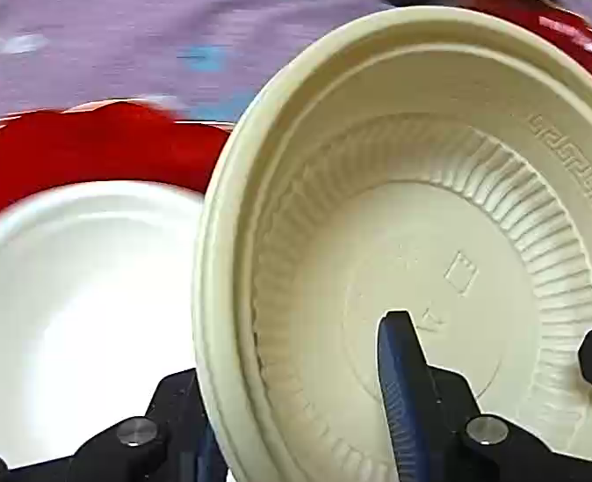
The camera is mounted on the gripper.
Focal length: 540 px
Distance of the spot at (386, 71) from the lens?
Looks like 12.5 centimetres.
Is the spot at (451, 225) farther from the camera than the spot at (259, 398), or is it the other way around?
The spot at (451, 225) lies farther out.
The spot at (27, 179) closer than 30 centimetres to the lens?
yes
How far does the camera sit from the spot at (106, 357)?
Approximately 19.5 centimetres.
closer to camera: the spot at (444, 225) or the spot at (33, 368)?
The spot at (444, 225) is nearer the lens.
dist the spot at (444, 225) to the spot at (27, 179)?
About 16.1 centimetres apart.
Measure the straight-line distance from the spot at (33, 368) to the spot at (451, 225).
Straight line: 15.6 centimetres.
